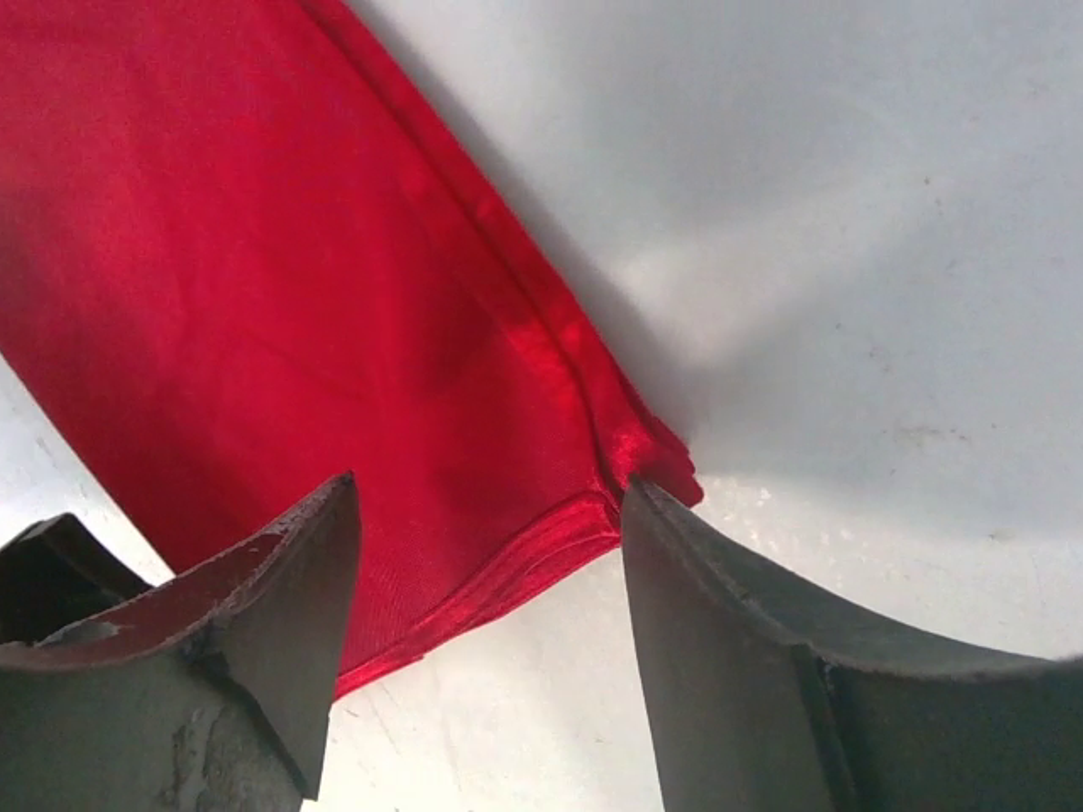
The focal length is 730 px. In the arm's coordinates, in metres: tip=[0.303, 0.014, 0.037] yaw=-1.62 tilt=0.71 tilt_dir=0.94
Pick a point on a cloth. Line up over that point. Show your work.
Cloth: at (268, 296)
Spot straight below the gripper: (545, 442)
Error right in the picture ≈ -0.089 m
Error up in the picture ≈ 0.014 m
Picture right, in the arm's axes = (cos(yaw), sin(yaw)) = (cos(-1.62), sin(-1.62)) = (-0.049, -0.999)
Picture up, in the arm's axes = (-sin(yaw), cos(yaw)) = (0.999, -0.049)
Move = error right * picture right + error up * picture up = -0.089 * (-0.049, -0.999) + 0.014 * (0.999, -0.049) = (0.018, 0.088) m
Goal = tip + move = (0.303, 0.014) + (0.018, 0.088) = (0.321, 0.102) m
Distance to move = sqrt(0.018^2 + 0.088^2) = 0.090 m
Already lined up (within 0.02 m)? 0.090 >= 0.02, so no
